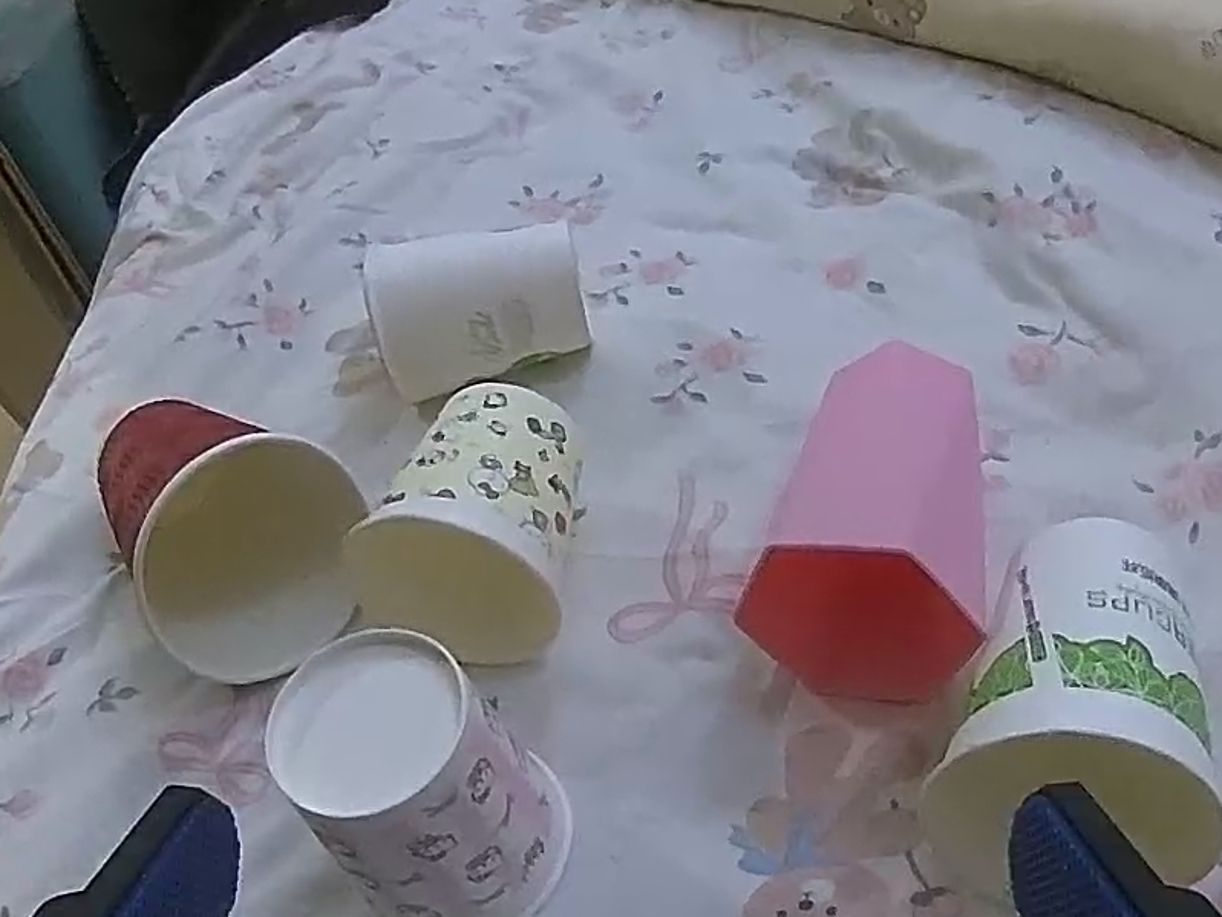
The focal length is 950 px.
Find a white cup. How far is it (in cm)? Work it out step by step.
Pixel: (460, 305)
Edges: (374, 328), (580, 290)
Size in pixels = √((580 - 374)² + (328 - 290)²) = 209 px
True size ≈ 8.1 cm
Distance = focal length · true size / size in pixels = 950 · 8.1 / 209 = 36.8 cm
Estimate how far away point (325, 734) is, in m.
0.217
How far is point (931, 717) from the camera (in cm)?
25.3
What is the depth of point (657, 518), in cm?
32.7
